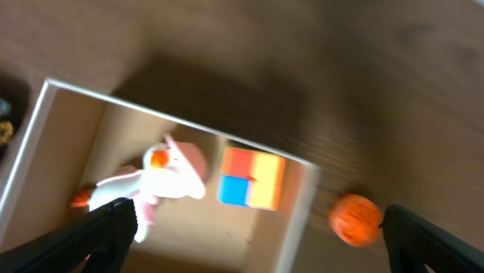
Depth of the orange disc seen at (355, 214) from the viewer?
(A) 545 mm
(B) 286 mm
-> B
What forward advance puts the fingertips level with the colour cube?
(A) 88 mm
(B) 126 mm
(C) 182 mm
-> B
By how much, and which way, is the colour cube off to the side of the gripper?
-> left by 4 mm
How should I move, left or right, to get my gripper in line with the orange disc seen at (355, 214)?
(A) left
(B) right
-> B
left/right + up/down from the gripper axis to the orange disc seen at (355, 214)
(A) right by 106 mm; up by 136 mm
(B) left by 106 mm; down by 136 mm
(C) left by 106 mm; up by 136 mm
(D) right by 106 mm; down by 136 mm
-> D
